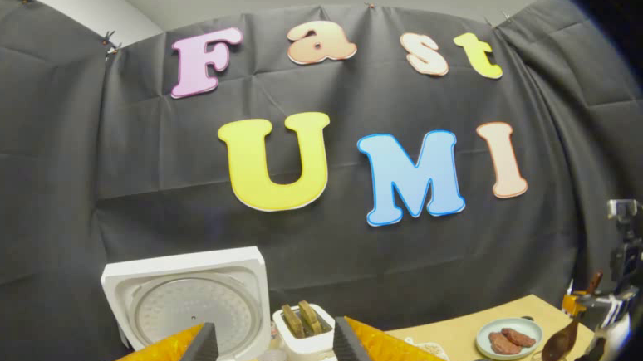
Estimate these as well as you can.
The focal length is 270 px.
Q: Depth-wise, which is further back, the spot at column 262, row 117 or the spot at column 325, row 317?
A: The spot at column 262, row 117.
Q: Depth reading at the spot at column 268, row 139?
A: Approximately 83.3 centimetres.
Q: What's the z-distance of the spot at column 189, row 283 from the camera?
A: Approximately 31.3 centimetres.
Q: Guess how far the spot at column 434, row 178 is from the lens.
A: Approximately 81.4 centimetres.
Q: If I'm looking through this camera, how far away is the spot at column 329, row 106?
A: Approximately 87.2 centimetres.
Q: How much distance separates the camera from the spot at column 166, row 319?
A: Approximately 30.8 centimetres.
